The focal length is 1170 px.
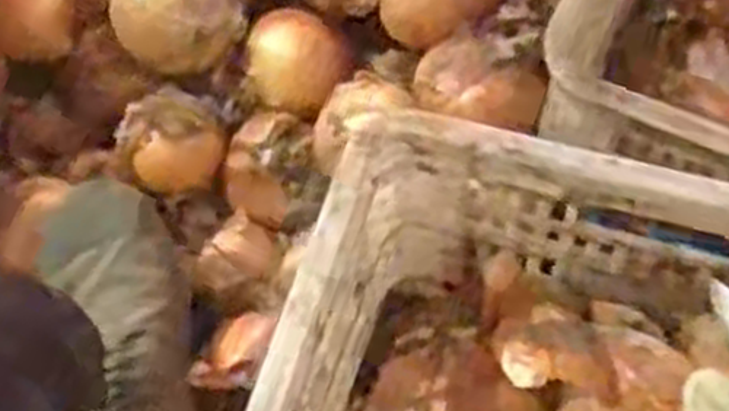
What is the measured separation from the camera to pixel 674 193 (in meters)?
0.641

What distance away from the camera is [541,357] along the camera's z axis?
0.710 m

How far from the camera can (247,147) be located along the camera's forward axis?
0.923m

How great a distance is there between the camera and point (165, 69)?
35.45 inches

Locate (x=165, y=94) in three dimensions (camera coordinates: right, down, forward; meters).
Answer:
(-0.154, -0.087, 0.896)

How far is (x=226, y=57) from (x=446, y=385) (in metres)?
0.326

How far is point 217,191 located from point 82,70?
0.150 meters

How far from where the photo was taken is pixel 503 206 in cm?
71.5

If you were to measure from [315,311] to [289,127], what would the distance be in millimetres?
310

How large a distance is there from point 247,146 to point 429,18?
0.182m

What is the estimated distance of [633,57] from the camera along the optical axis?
894 mm

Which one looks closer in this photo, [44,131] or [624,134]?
[624,134]

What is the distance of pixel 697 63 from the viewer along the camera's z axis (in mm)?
863

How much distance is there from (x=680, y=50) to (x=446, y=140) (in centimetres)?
27.8

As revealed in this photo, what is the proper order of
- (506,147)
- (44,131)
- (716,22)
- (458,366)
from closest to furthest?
(506,147)
(458,366)
(716,22)
(44,131)

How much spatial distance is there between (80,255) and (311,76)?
0.755ft

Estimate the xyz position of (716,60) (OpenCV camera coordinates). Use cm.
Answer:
(25.2, -10.4, 84.8)

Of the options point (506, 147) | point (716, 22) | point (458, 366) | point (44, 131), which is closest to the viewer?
point (506, 147)

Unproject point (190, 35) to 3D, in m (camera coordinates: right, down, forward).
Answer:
(-0.135, -0.131, 0.893)

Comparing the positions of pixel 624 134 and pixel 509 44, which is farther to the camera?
pixel 509 44

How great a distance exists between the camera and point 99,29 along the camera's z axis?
92.6 centimetres

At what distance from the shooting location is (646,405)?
2.329 ft

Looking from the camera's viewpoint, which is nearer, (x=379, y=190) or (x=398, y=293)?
(x=379, y=190)
